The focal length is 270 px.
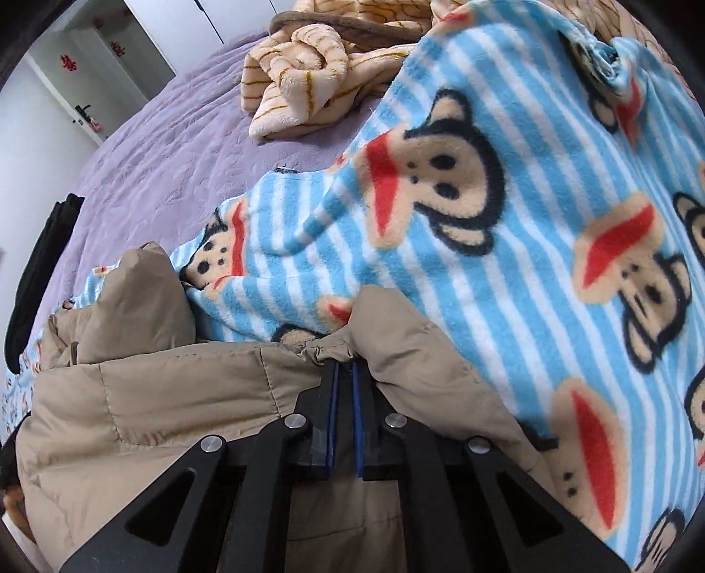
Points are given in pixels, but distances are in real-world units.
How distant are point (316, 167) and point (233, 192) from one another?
86mm

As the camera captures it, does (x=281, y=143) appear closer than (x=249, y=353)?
No

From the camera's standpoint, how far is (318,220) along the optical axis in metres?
0.127

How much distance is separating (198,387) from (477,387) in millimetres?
114

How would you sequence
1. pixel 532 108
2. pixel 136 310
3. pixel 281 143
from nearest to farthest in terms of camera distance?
pixel 532 108
pixel 136 310
pixel 281 143

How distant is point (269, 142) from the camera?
0.728 ft

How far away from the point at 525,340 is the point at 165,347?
168 millimetres

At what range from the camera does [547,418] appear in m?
0.073

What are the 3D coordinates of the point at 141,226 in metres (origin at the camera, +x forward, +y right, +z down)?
(0.252, -0.250, -0.091)

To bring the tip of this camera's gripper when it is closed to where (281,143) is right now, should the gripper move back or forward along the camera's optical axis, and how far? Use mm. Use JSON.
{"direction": "forward", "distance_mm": 83}

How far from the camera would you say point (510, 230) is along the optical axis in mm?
97

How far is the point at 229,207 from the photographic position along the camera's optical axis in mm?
159

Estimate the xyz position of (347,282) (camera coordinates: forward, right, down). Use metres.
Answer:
(0.114, 0.001, -0.007)

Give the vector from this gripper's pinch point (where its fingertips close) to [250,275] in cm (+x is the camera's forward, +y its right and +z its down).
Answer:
(0.9, -5.2, -5.0)

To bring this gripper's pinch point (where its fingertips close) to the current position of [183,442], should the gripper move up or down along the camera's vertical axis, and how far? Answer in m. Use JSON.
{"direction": "down", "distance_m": 0.033}

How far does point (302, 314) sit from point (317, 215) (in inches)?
1.93

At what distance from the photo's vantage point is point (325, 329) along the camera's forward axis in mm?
118

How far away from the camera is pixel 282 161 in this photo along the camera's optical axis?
0.651 ft

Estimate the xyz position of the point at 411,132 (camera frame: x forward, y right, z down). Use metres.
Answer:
(0.101, 0.029, -0.075)

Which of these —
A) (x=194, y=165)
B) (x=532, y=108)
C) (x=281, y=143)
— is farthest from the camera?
(x=194, y=165)

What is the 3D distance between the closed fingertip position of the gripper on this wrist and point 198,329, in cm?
9.4

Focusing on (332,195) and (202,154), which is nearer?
(332,195)

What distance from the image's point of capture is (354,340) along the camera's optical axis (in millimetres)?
107

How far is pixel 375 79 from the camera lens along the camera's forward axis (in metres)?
0.172

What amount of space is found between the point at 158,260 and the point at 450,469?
169mm

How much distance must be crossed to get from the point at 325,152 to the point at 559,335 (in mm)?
194

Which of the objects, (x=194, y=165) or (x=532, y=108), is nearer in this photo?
(x=532, y=108)
